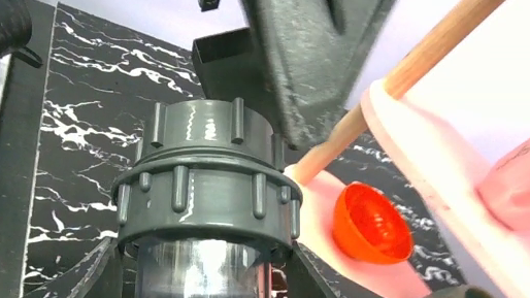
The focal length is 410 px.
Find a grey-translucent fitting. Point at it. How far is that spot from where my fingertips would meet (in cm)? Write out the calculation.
Where the fingertips would meet: at (208, 248), depth ≈ 14.9 cm
Grey-translucent fitting: at (205, 178), depth ≈ 12.0 cm
Ahead = object depth - fingertip depth = 12.0 - 14.9 = -2.9 cm
Right of the fingertips ≈ -0.1 cm
Down from the fingertips ≈ -2.4 cm
Total distance = √(ahead² + right² + down²) = √((-2.9)² + (-0.1)² + (-2.4)²) = 3.8 cm
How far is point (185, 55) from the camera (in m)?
0.66
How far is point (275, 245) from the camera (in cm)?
12.8
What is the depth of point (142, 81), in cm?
56.6
